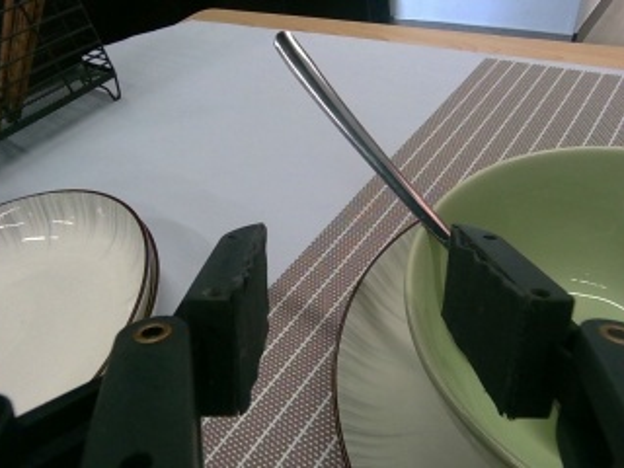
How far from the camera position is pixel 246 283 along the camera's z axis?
0.271ft

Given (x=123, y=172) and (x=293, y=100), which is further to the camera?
(x=293, y=100)

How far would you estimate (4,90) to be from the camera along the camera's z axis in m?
0.368

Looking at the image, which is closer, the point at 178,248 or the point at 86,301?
the point at 86,301

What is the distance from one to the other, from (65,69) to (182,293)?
32.0 cm

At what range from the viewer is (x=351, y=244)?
0.784ft

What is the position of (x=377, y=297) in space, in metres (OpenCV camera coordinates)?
(0.028, 0.027, 0.181)

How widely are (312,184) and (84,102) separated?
1.019ft

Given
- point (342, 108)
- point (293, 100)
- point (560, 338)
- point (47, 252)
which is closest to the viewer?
point (560, 338)

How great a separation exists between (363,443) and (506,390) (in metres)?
0.079

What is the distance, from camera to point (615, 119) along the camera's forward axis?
0.880ft

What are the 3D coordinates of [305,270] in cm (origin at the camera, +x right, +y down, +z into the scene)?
(-0.4, 2.0, 23.3)

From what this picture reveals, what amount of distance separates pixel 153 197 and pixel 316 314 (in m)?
0.166

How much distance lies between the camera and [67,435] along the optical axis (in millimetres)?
64

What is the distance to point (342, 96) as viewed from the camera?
1.165ft

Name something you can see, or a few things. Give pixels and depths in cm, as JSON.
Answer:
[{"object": "metal spoon handle", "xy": [348, 121], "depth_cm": 13.5}, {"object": "green bowl", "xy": [591, 225], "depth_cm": 15.9}]

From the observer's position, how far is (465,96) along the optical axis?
1.048 feet

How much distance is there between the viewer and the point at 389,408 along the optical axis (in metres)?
0.153
